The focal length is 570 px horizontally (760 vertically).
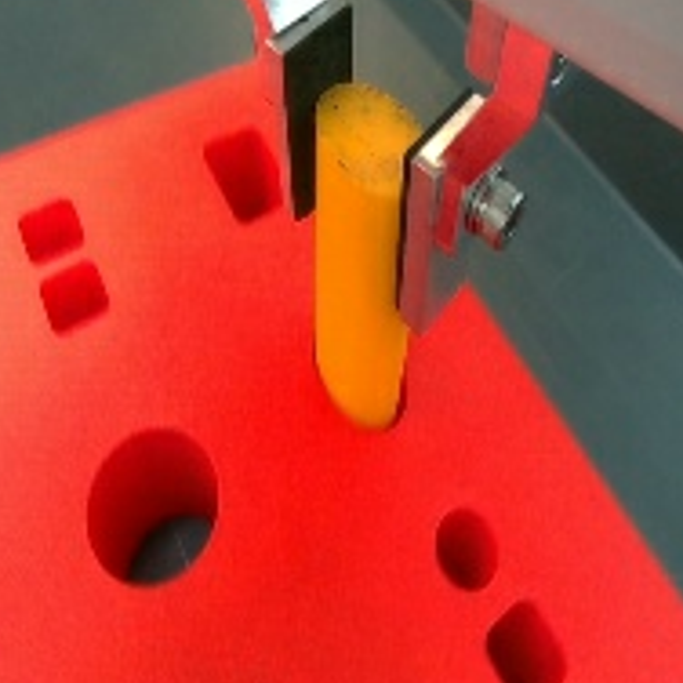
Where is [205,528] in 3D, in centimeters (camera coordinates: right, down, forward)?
(-4.9, 5.1, 20.4)

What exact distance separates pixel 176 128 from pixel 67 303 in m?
0.07

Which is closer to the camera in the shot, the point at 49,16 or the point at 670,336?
the point at 670,336

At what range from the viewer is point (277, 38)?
12.5cm

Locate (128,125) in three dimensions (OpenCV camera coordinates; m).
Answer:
(-0.083, -0.063, 0.220)

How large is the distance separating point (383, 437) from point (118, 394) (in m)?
0.08

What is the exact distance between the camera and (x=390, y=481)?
0.17 metres

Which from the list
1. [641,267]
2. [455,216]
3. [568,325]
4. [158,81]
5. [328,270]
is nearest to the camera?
[455,216]

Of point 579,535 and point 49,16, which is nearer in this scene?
point 579,535

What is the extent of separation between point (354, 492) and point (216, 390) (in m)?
0.05

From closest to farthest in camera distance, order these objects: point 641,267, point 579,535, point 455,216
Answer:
point 455,216 < point 579,535 < point 641,267

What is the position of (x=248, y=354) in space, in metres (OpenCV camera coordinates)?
(-0.029, 0.003, 0.180)

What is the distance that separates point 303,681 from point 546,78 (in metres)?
0.12

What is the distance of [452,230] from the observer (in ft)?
0.37

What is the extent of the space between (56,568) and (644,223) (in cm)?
29.3

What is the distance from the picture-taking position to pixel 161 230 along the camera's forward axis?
0.20 m

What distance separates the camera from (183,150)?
0.712 feet

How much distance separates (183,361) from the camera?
177 mm

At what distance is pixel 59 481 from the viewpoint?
156 millimetres

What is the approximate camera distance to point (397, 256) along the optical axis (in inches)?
5.23

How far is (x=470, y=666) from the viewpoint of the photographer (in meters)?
0.14

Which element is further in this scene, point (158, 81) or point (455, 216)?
point (158, 81)

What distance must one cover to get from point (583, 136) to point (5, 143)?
0.30 meters
